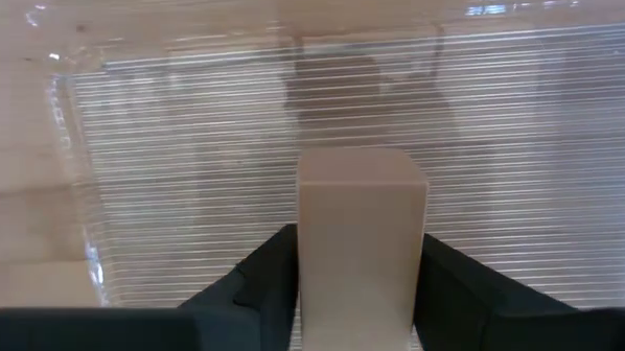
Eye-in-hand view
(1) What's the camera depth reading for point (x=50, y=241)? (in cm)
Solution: 13.1 cm or so.
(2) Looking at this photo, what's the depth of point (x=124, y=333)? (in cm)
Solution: I'd say 3.5 cm.
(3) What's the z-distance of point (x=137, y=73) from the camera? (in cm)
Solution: 11.7 cm.
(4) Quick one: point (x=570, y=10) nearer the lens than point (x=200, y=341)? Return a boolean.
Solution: false
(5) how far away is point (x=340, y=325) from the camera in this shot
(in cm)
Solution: Depth: 8.6 cm.
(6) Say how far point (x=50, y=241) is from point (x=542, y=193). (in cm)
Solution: approx 19.2 cm
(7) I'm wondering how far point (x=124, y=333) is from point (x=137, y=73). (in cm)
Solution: That's roughly 10.6 cm.
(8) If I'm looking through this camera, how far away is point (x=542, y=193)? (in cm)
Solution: Maybe 12.7 cm.
